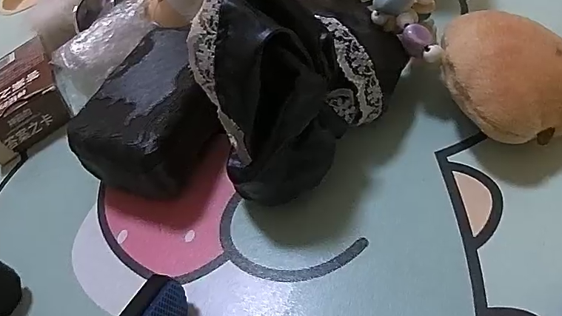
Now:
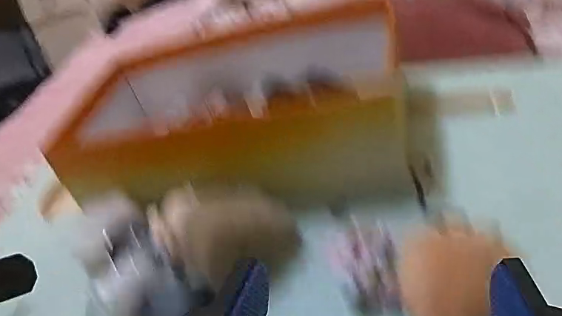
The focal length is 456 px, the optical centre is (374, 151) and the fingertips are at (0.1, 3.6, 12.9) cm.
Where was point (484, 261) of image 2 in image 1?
[559, 46]
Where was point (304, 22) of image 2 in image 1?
out of view
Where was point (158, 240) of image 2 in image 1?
[146, 2]
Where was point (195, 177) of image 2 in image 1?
out of view
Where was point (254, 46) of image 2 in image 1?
out of view
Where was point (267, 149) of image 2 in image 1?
out of view
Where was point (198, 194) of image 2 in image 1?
out of view
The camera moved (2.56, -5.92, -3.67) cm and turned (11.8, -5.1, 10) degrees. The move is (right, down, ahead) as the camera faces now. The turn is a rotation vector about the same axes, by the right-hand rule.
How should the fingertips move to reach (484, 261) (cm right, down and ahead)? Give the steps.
Same point in image 1: (559, 46)
Lens distortion: too large to triangulate
Estimated depth ≈ 17.2 cm
Right of the camera ≈ 4.3 cm
Down from the camera ≈ 4.3 cm
From the fingertips = (right, down, depth) − fingertips = (4.3, 4.3, 17.2) − (0.1, 3.6, 12.9) = (4.2, 0.7, 4.3) cm
Between the fingers? no
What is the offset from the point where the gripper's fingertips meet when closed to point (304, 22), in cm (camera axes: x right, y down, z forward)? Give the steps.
Same point in image 1: out of view, so can't triangulate
Estimated depth ≈ 31.9 cm
Right of the camera ≈ -5.1 cm
Down from the camera ≈ -9.4 cm
From the fingertips = (right, down, depth) − fingertips = (-5.1, -9.4, 31.9) − (0.1, 3.6, 12.9) = (-5.2, -13.0, 19.0) cm
Between the fingers? no
